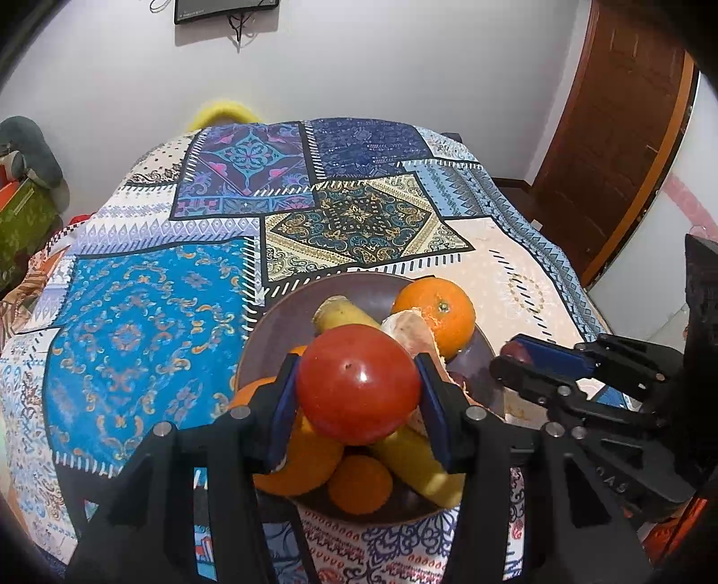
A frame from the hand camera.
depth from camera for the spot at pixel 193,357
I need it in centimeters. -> About 17.8 cm
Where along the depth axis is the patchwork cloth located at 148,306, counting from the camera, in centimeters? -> About 20.3 cm
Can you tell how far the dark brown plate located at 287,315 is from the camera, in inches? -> About 8.0 in
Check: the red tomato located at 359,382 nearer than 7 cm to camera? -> No
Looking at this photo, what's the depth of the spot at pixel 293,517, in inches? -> About 5.0 in
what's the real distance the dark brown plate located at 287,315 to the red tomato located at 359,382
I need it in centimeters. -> About 12.9 cm
